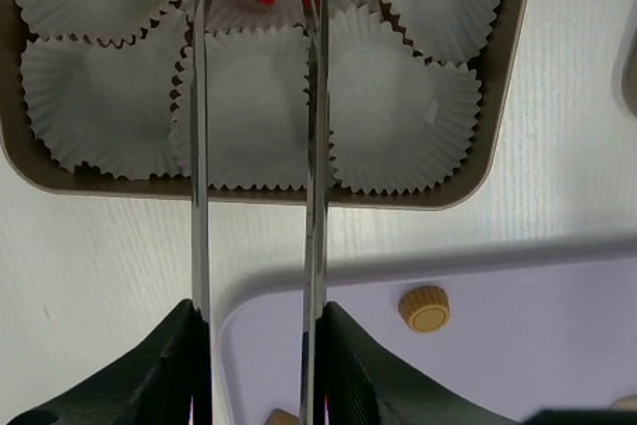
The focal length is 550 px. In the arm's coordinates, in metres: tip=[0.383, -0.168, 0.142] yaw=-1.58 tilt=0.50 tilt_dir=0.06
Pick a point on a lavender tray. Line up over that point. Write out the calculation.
Lavender tray: at (591, 326)
Where the gripper would land: (271, 190)
Offset right in the image ≈ 0.171 m
Offset up in the image ≈ -0.072 m
Image right, in the arm's axes = (cos(yaw), sin(yaw)) = (cos(-1.58), sin(-1.58)) = (-0.009, -1.000)
Image up, in the arm's axes = (-sin(yaw), cos(yaw)) = (1.000, -0.009)
Move = offset right × image right + offset up × image up = 0.171 × (-0.009, -1.000) + (-0.072) × (1.000, -0.009) = (-0.074, -0.170) m
Goal = tip + move = (0.383, -0.168) + (-0.074, -0.170) = (0.309, -0.338) m
Length of the move = √((-0.074)² + (-0.170)²) = 0.185 m
Lined up before the move (within 0.02 m)? 0.185 ≥ 0.02, so no
